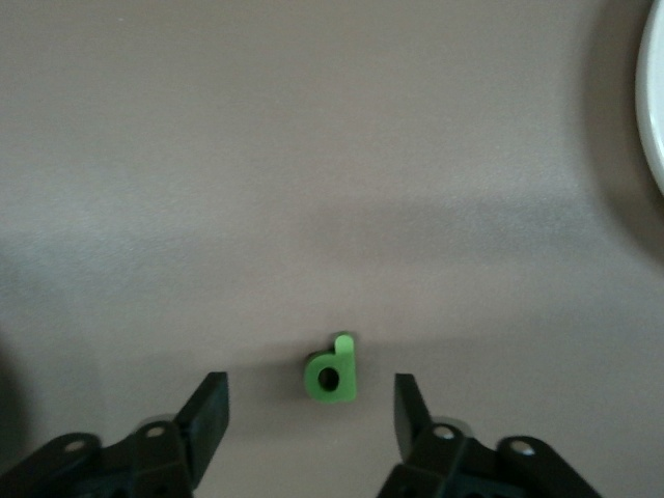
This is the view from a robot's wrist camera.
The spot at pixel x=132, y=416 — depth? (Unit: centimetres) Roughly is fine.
~19 cm
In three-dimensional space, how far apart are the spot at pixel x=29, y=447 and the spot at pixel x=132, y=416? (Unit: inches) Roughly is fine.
~2 in
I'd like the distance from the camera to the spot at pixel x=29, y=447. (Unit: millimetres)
~193 mm
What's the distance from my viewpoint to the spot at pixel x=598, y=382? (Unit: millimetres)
~201 mm
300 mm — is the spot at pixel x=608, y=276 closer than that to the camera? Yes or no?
yes
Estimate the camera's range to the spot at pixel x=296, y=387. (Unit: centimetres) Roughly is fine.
~20 cm
